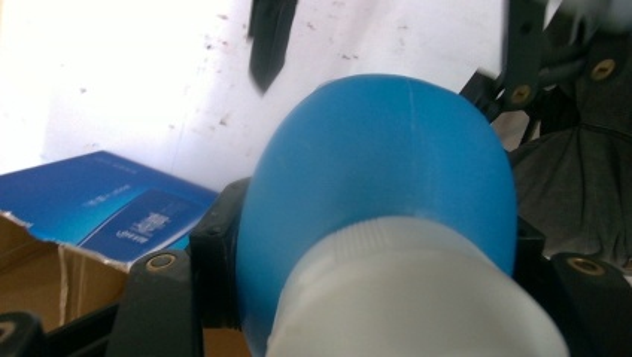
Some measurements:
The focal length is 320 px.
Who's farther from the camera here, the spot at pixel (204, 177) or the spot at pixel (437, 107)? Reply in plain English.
Of the spot at pixel (204, 177) and the spot at pixel (437, 107), the more remote from the camera is the spot at pixel (204, 177).
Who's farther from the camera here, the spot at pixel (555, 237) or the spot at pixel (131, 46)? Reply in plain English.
Of the spot at pixel (555, 237) and the spot at pixel (131, 46), the more remote from the camera is the spot at pixel (555, 237).
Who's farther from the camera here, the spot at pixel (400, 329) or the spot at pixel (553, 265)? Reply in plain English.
Of the spot at pixel (400, 329) and the spot at pixel (553, 265), the more remote from the camera is the spot at pixel (553, 265).
